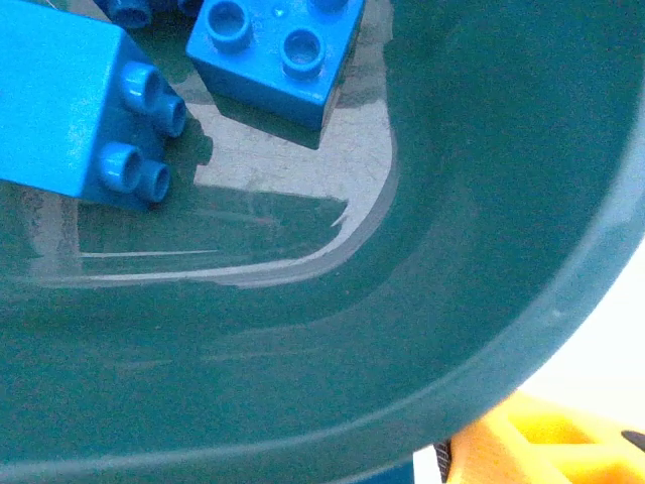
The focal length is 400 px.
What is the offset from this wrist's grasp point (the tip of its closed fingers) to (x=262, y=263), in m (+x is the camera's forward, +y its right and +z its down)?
(0.004, -0.014, -0.030)

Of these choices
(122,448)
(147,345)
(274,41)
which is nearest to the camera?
(122,448)

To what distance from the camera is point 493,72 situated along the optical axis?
66 millimetres

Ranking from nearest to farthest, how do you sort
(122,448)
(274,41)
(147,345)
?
(122,448) → (147,345) → (274,41)

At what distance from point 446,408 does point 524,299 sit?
1.4 centimetres

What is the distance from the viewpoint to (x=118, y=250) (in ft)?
0.324

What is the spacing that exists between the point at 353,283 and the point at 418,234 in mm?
16

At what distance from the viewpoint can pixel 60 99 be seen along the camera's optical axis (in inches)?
2.74

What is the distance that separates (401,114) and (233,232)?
0.051 meters

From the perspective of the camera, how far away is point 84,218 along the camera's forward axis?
3.91 inches

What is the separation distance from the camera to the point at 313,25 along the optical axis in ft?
0.272

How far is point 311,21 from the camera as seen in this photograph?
0.083 meters

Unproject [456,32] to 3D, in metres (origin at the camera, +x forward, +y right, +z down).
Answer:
(0.076, 0.027, -0.041)

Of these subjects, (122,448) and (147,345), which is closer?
(122,448)

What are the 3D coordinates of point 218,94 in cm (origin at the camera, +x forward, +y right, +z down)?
(9.9, -2.5, -3.8)

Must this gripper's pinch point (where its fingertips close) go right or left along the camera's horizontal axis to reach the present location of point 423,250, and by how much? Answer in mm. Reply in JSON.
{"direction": "right", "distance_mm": 17}

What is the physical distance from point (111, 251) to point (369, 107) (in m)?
0.074

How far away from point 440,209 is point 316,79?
0.127ft

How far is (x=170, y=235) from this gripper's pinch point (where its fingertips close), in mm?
52

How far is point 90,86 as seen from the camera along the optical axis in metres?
0.070

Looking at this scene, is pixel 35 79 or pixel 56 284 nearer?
pixel 35 79

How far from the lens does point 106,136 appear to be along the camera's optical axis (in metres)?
0.072

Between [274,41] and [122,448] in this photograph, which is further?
[274,41]

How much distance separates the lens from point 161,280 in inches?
3.73

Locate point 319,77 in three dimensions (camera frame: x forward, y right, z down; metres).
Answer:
(0.083, 0.001, -0.035)
